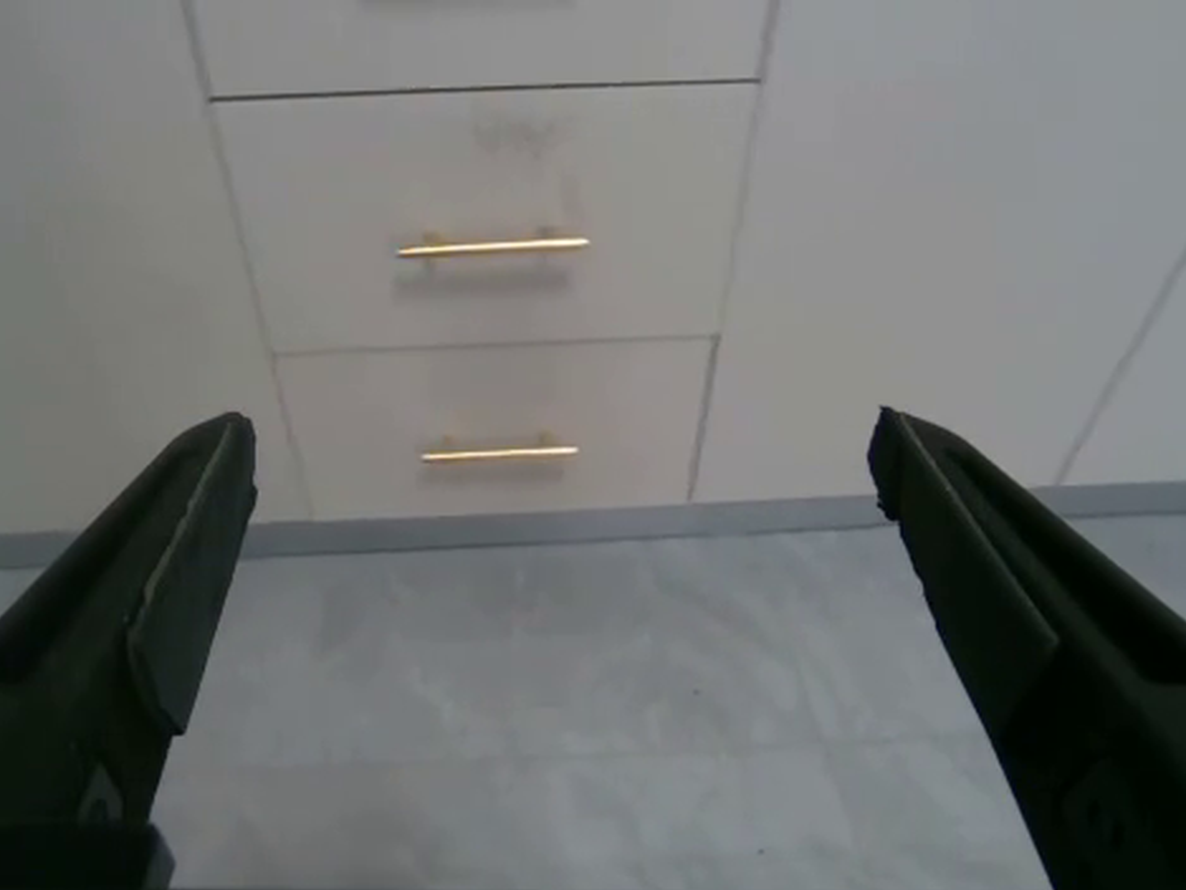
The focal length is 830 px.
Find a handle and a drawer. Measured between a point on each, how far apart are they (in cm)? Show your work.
Handle: at (537, 453), depth ≈ 78.6 cm
Drawer: at (603, 400), depth ≈ 77.0 cm
Gap in the image plane ≈ 7.8 cm
Depth gap = 78.6 − 77.0 = 1.6 cm
Total distance = √(gap in the image plane² + depth gap²) = √(7.8² + 1.6²) = 8.0 cm
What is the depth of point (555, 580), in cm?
93.0
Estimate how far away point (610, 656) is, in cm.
85.3
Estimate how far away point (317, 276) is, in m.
0.678
